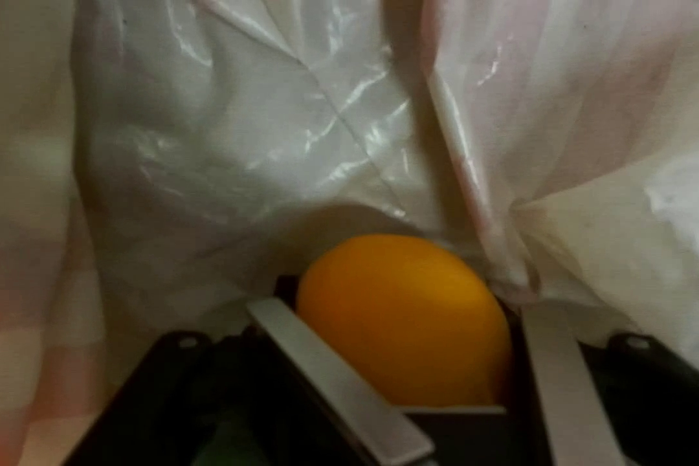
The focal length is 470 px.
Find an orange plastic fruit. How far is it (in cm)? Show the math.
Position in the image: (396, 303)
Edge pixels: (336, 247), (500, 401)
Size in pixels = √((500 - 336)² + (401 - 247)²) = 225 px
True size ≈ 5.7 cm
Depth = focal length × true size / size in pixels = 470 × 5.7 / 225 = 11.9 cm
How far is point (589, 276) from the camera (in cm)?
14.0
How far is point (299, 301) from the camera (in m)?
0.134
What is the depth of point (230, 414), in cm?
11.4
